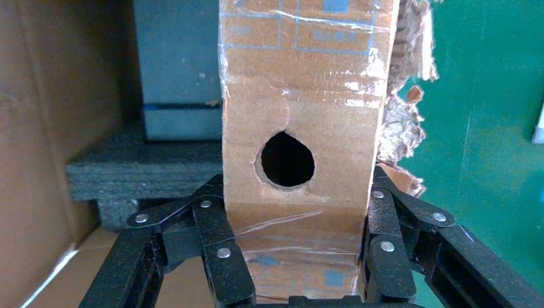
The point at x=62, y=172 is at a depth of 33 centimeters.
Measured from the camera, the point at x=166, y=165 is 34 centimeters away.
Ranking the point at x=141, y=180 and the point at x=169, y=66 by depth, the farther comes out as the point at x=169, y=66.
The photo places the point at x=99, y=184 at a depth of 34 centimeters.
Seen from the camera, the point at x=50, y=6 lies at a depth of 31 centimeters.
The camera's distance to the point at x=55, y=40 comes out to 32 centimeters.
